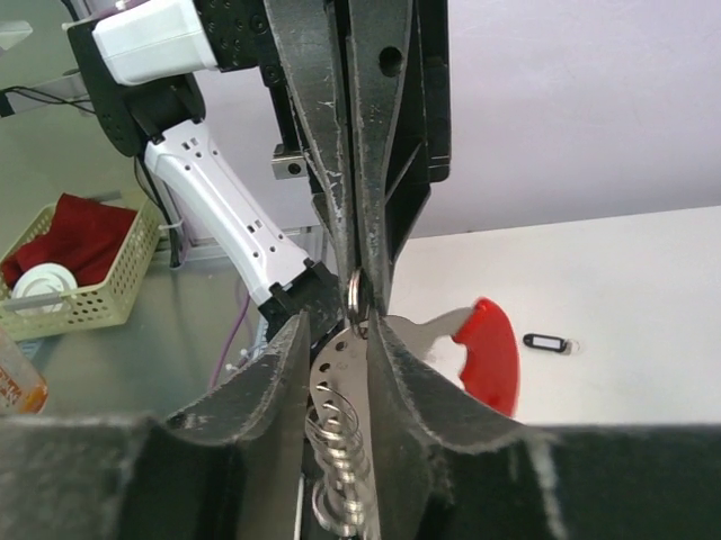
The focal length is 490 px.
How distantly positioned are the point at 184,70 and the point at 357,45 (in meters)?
0.266

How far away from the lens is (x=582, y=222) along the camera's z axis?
752 mm

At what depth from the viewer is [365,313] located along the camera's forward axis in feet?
0.496

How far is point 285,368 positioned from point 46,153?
3.117 feet

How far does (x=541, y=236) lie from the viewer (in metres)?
0.740

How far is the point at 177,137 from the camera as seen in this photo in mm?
471

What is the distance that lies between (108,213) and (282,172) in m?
0.729

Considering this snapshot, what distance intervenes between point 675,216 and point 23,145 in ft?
3.552

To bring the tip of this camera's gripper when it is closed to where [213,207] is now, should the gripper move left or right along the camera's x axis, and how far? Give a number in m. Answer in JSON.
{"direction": "left", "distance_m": 0.138}

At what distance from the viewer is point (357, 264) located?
152mm

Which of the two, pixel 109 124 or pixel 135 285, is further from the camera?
pixel 135 285

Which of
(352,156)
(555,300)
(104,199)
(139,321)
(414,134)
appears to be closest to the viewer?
(352,156)

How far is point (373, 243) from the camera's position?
0.493 ft

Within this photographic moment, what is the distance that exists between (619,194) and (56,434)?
35.15 inches

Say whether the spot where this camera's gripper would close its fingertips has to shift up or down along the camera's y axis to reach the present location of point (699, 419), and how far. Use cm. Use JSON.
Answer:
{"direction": "down", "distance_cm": 13.1}

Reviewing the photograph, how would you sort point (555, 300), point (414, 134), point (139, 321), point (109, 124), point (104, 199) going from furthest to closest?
1. point (104, 199)
2. point (139, 321)
3. point (555, 300)
4. point (109, 124)
5. point (414, 134)

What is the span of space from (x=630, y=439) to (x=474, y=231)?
0.832 metres

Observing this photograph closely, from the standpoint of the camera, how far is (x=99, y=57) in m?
0.412

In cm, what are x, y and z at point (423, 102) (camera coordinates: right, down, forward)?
(2.3, -6.3, 18.4)

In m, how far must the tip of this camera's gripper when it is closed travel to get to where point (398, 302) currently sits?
0.525

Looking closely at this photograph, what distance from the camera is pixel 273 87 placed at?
0.194m

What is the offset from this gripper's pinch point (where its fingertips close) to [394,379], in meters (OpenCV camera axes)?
(0.014, 0.004, -0.055)

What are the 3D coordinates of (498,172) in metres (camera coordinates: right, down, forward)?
(0.217, -0.153, 0.773)

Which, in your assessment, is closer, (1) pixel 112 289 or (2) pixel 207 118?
(1) pixel 112 289

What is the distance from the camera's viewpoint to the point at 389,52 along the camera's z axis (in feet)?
0.508

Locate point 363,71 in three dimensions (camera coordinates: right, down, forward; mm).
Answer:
(1, -63, 154)

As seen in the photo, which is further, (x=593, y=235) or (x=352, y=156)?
(x=593, y=235)
